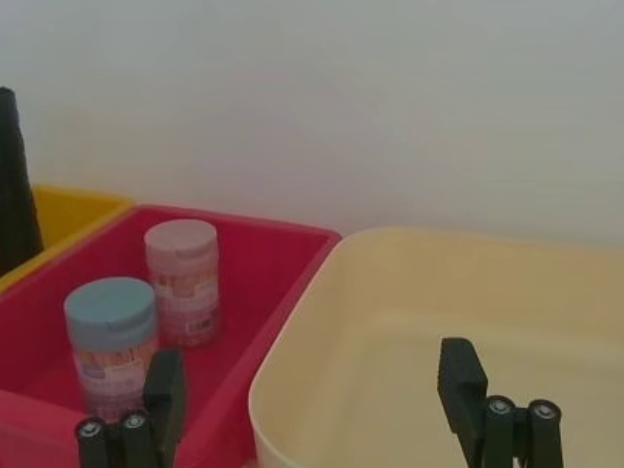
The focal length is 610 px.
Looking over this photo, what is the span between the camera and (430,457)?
336mm

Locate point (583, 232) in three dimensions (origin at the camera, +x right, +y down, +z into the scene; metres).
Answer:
(0.194, -0.001, 0.440)

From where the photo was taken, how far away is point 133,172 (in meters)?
0.550

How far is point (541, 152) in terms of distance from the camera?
0.431 m

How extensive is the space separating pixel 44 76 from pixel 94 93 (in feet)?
0.181

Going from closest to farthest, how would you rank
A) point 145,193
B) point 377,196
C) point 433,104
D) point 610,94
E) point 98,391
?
point 98,391 → point 610,94 → point 433,104 → point 377,196 → point 145,193

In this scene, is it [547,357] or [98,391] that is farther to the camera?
[547,357]

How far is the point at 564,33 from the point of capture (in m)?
0.394

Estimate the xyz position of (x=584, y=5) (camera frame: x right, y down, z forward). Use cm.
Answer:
(17.1, -14.3, 38.4)

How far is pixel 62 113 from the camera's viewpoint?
1.804 ft

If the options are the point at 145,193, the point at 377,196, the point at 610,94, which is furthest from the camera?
the point at 145,193

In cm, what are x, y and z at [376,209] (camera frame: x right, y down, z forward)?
(5.1, -2.0, 49.0)

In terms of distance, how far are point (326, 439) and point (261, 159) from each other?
24.4cm

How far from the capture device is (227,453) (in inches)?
11.34

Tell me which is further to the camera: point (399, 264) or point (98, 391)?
point (399, 264)

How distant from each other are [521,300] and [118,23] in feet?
1.260

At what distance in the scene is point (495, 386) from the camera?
386 millimetres

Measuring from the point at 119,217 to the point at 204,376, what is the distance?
15.1 cm

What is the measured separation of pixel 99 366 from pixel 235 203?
0.769 ft

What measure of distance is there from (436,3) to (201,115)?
20.8 cm

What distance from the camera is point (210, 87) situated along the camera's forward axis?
495 millimetres

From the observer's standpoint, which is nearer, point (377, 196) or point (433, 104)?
point (433, 104)

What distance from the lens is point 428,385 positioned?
0.390 meters
